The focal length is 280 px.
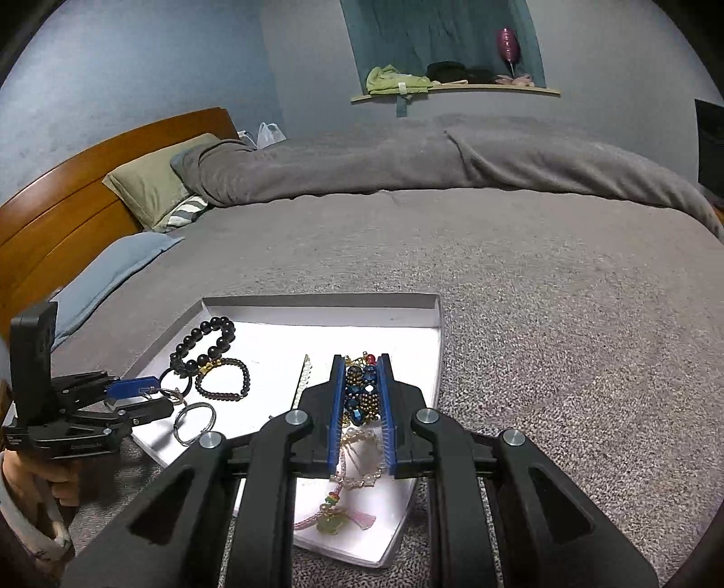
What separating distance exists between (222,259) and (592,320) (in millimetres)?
574

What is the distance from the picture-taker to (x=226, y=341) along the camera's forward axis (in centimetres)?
27.1

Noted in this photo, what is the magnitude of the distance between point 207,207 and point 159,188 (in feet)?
0.86

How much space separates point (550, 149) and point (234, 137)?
1737 mm

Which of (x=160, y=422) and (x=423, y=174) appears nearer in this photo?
(x=160, y=422)

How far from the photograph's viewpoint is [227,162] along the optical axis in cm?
94.4

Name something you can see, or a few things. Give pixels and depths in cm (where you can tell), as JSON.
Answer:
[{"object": "wooden headboard", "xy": [68, 199]}, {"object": "tray", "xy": [317, 300], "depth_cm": 25.5}]

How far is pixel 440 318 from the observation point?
206 mm

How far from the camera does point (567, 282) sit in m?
0.23

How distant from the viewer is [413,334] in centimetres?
23.0

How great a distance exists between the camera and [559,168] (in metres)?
0.42

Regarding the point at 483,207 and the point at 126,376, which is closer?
the point at 126,376

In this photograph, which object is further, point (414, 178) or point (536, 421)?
point (414, 178)

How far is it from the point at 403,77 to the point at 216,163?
5.121 feet

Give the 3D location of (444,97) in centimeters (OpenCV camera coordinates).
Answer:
(63.1, -146.1, 158.8)

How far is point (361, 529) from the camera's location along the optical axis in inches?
4.32

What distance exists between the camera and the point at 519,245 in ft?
1.01

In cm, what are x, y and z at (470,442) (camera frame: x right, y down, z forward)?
(3.2, 4.2, 6.7)
